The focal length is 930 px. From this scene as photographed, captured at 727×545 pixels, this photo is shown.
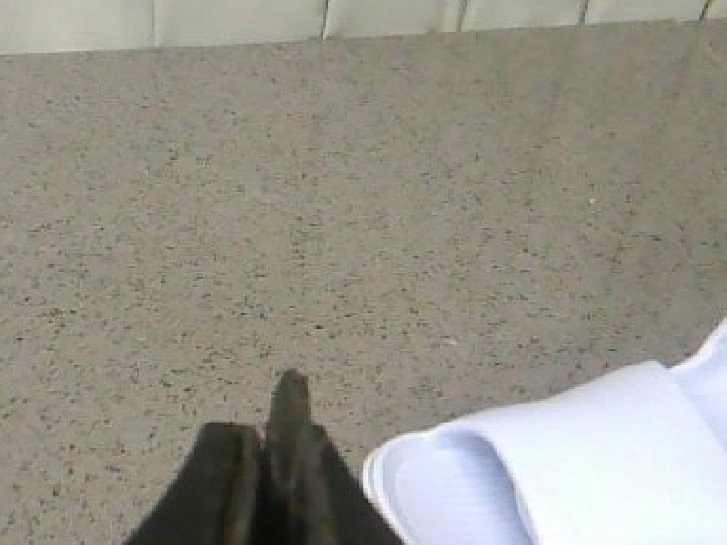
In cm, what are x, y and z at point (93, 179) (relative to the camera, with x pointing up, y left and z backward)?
(5.2, 15.1, -51.2)

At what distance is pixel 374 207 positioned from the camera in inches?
20.39

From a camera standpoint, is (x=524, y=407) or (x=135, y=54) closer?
(x=524, y=407)

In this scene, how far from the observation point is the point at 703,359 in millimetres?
378

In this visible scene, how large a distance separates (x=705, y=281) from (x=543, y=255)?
8.1cm

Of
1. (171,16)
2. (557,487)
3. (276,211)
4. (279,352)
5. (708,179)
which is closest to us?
(557,487)

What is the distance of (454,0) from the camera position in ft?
2.180

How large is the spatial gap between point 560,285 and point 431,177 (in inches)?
4.14

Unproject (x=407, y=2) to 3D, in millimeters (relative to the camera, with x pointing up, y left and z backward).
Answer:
(186, -29, -652)

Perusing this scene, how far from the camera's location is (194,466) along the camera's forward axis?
10.5 centimetres

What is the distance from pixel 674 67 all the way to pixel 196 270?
386mm

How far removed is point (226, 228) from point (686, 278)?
24.0cm

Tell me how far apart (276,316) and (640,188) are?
23.9 cm

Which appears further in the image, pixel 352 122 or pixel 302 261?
pixel 352 122

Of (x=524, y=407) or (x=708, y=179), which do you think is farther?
(x=708, y=179)

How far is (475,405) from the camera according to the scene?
0.418 m

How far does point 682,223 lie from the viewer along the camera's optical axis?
0.536m

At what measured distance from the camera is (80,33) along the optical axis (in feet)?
1.978

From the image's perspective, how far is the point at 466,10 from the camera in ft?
2.208

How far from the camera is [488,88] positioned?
0.625m

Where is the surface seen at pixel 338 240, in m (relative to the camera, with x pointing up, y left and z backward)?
(0.017, 0.013, -0.494)

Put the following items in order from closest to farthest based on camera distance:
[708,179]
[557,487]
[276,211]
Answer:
[557,487] < [276,211] < [708,179]

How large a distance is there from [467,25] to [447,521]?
43.3cm
